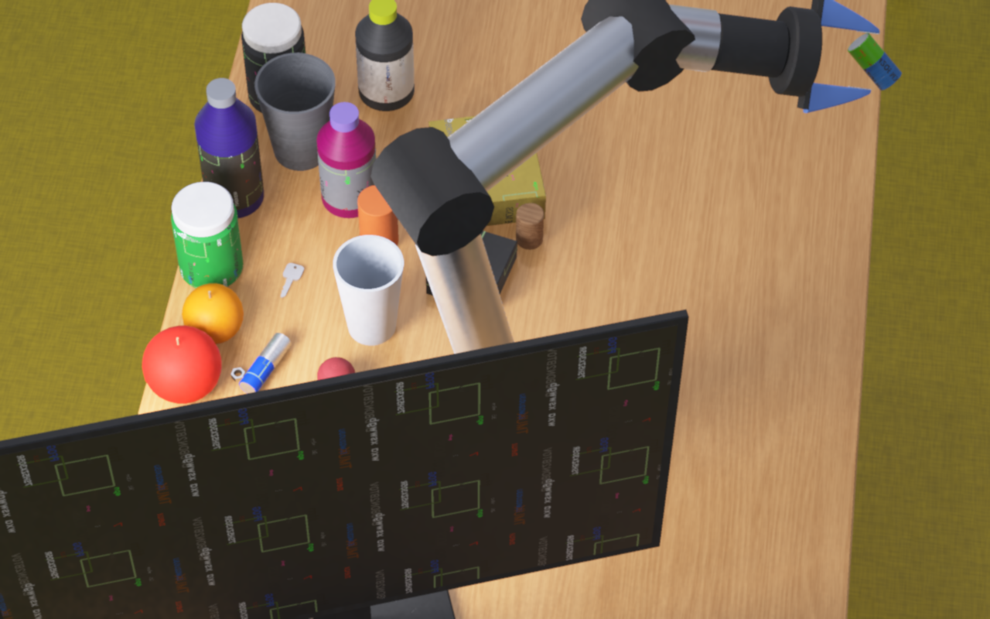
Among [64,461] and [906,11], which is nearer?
[64,461]

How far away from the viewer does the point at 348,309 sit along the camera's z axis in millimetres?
2474

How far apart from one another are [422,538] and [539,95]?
1.337 feet

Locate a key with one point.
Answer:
[291,276]

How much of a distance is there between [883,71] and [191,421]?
76.3cm

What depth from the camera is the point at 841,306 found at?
100.62 inches

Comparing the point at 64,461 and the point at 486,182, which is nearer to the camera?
the point at 64,461

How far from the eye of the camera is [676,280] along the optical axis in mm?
2573

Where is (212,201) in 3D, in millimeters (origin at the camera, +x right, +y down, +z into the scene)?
(-292, -111, 2490)

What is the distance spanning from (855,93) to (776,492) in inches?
16.52

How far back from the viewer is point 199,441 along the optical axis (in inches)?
76.64

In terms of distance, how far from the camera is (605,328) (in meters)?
1.960

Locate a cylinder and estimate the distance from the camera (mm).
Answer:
(530, 226), 2560 mm

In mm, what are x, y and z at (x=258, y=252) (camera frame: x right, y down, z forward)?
(-254, -61, 2591)

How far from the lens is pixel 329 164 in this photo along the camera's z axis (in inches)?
100.42

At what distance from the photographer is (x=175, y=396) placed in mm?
2437

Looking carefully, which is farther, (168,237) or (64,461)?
(168,237)

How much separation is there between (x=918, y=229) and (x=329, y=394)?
1.827m

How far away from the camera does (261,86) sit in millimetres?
2599
